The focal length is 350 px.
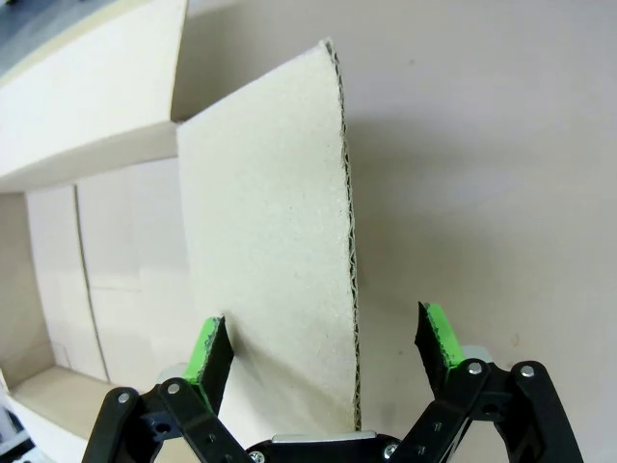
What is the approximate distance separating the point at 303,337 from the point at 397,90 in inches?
7.52

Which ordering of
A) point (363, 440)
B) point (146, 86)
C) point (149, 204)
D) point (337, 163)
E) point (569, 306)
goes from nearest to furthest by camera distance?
point (363, 440) → point (337, 163) → point (146, 86) → point (569, 306) → point (149, 204)

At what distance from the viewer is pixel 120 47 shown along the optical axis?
17.6cm

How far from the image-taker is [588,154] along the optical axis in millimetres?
199

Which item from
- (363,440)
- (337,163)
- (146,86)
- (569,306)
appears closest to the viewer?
(363,440)

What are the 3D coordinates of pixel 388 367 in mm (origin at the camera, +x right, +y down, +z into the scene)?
(64, 102, 263)

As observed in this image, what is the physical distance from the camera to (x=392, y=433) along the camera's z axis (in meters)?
0.272

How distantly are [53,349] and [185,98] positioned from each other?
0.380 m

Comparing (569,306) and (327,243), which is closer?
(327,243)

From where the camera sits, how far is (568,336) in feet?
0.726

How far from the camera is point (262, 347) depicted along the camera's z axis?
135 millimetres

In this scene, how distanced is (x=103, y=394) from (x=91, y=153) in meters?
0.273

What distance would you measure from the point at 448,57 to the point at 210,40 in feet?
0.638

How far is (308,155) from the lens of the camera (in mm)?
111

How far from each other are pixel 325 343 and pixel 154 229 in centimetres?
23.5

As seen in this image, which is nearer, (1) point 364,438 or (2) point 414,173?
(1) point 364,438

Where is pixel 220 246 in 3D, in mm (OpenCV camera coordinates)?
(-37, 3, 144)

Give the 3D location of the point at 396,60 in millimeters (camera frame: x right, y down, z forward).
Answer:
(64, -130, 228)

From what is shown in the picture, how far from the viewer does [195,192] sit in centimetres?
15.3

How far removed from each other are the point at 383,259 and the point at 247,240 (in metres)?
0.143

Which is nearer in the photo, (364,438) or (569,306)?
(364,438)

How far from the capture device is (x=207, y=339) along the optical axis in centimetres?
12.7

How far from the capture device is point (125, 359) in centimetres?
33.5
